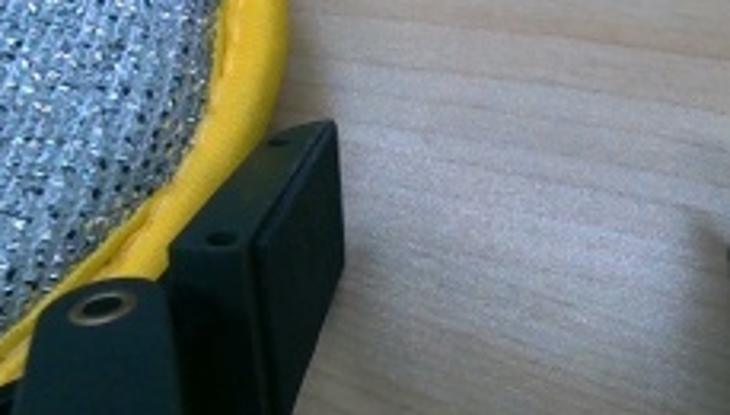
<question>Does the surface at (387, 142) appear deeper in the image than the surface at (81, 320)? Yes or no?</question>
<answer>Yes.</answer>
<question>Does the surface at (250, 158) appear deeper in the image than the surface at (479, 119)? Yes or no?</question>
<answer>No.</answer>
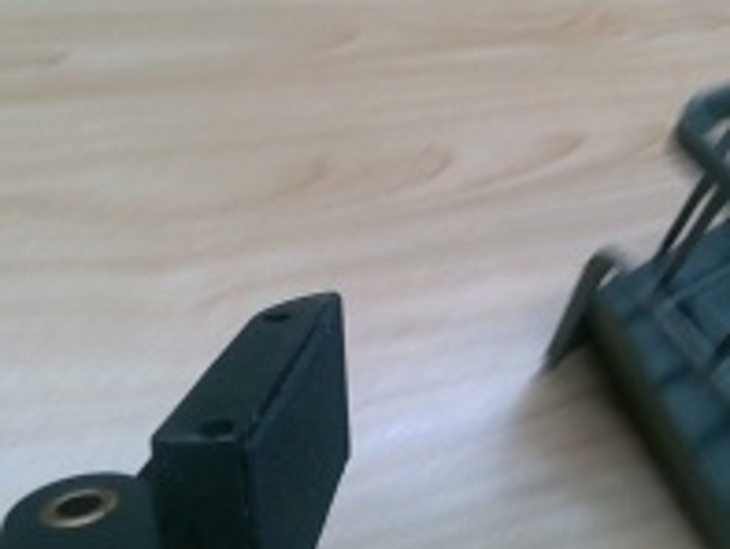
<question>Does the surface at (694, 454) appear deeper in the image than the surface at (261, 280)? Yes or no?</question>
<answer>No.</answer>
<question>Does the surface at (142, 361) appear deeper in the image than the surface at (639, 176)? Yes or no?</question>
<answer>No.</answer>
